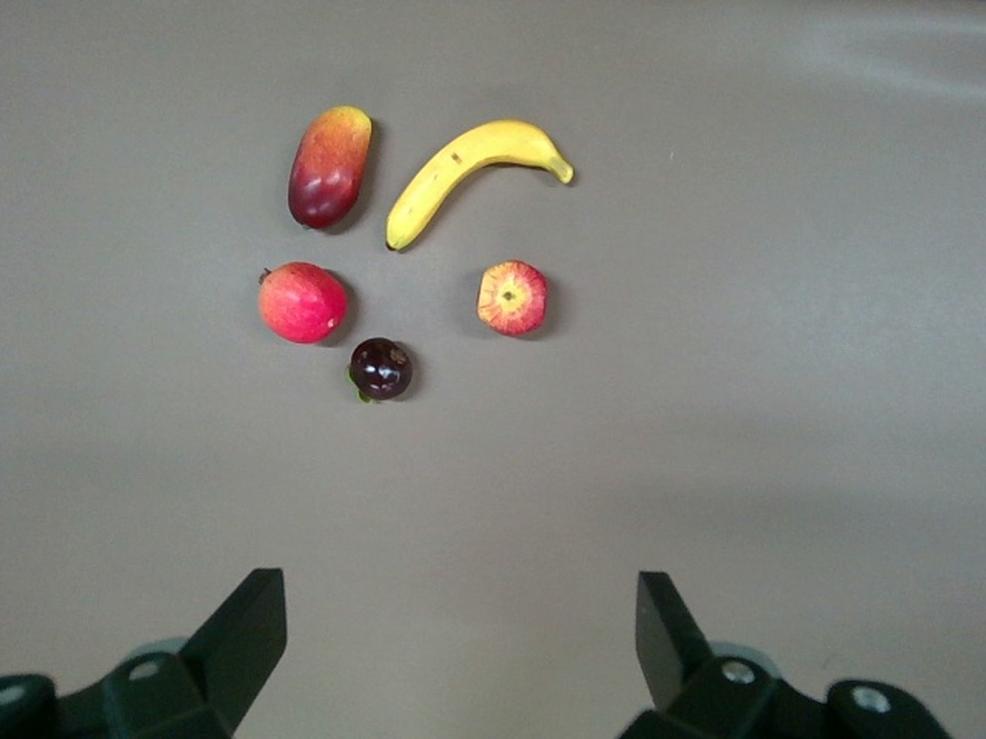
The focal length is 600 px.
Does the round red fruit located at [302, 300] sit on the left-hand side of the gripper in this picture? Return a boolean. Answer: true
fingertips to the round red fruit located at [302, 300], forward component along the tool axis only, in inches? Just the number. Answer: 15.7
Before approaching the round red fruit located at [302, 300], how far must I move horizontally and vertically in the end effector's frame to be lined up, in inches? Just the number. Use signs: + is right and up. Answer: -6.7, 3.8
